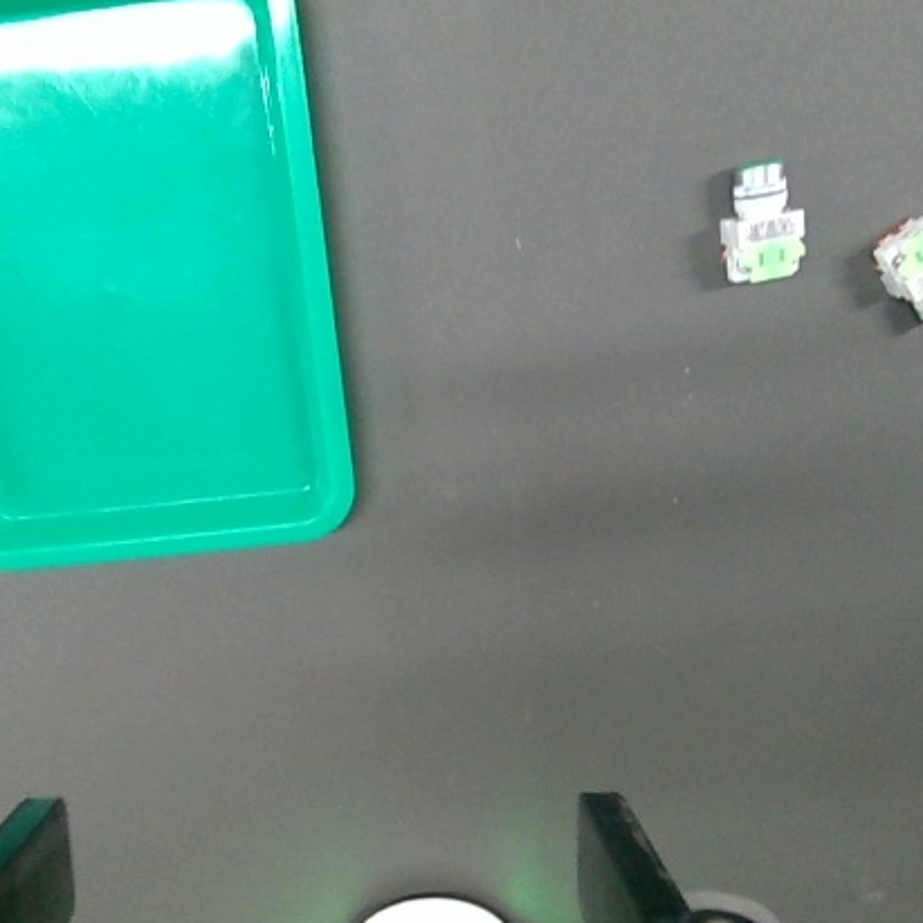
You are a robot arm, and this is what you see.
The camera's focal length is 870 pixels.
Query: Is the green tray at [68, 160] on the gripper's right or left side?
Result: Left.
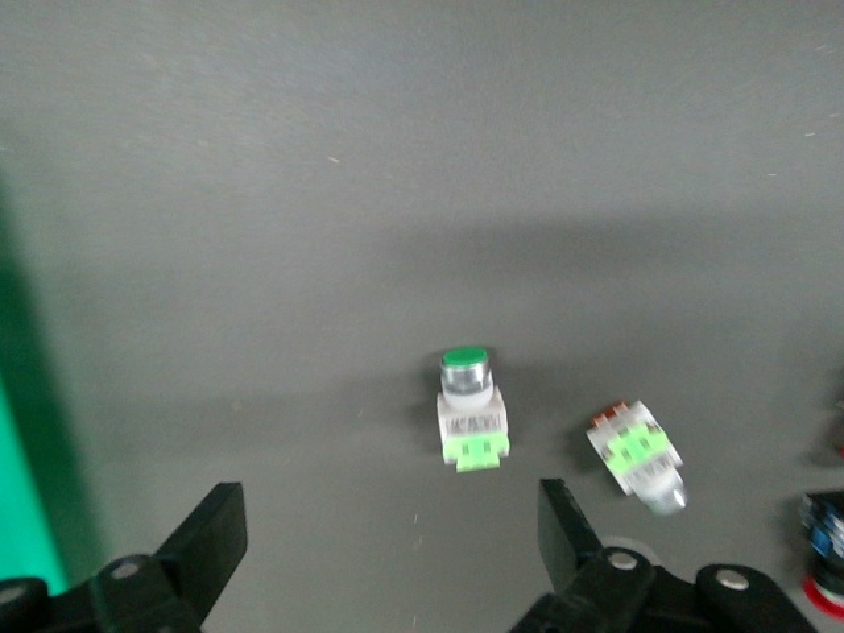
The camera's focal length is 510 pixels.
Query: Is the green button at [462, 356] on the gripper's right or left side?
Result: Right.
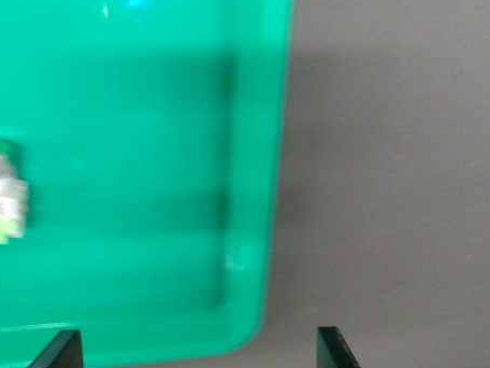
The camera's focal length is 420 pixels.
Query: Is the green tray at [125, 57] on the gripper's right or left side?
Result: Left.
